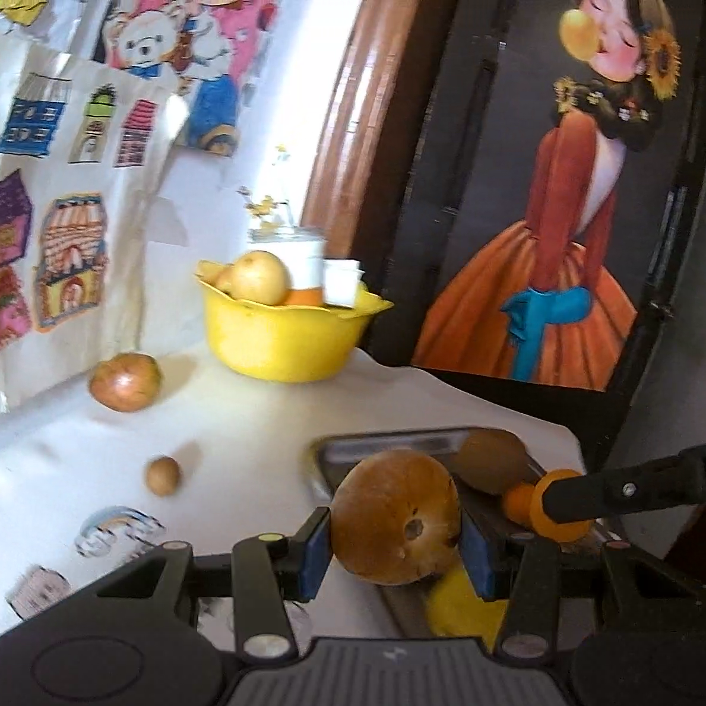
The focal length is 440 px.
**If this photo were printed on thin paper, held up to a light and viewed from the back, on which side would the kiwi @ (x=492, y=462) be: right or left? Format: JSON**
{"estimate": "left"}

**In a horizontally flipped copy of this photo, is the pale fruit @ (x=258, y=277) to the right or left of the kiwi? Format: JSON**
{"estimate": "right"}

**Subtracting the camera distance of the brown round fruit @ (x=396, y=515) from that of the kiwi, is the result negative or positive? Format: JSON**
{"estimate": "positive"}

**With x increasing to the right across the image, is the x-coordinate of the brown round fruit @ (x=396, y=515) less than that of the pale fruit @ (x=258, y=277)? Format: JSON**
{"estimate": "no"}

